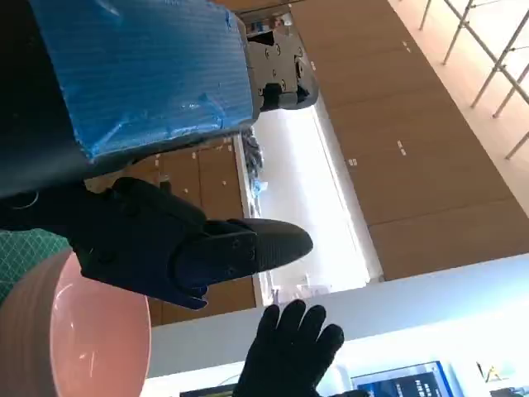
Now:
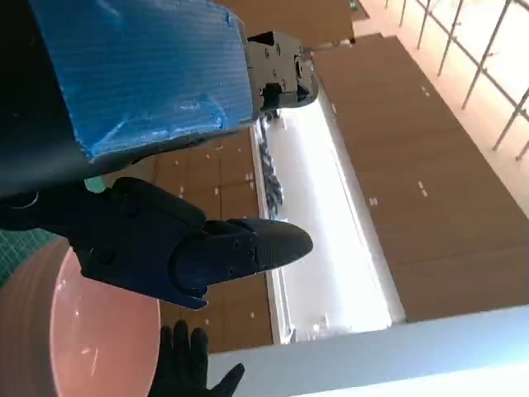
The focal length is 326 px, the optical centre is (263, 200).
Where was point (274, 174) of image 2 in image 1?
[252, 136]
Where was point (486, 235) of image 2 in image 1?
[461, 193]
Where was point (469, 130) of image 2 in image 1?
[449, 87]
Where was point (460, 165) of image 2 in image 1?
[439, 124]
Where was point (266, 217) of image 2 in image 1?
[246, 181]
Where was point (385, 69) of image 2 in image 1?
[366, 23]
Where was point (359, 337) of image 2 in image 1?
[338, 296]
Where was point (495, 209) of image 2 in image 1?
[471, 167]
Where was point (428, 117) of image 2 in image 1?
[409, 74]
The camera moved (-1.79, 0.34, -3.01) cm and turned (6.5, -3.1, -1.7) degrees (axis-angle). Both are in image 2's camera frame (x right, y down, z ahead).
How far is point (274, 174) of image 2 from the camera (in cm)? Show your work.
Match in image 1: (252, 136)
Lens distortion: small
Corrected for the turn = (252, 136) rotated by (-6.5, 3.1, 1.7) degrees = (271, 174)
Parallax in x = 271 − 274 = -3 px, too small to triangulate
Depth ≈ 273.8 cm
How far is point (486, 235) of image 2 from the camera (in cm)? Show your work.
Match in image 1: (461, 193)
Lens distortion: small
Corrected for the turn = (461, 193) rotated by (-6.5, 3.1, 1.7) degrees = (487, 237)
Parallax in y = 237 − 235 = 2 px, too small to triangulate
Depth ≈ 192.0 cm
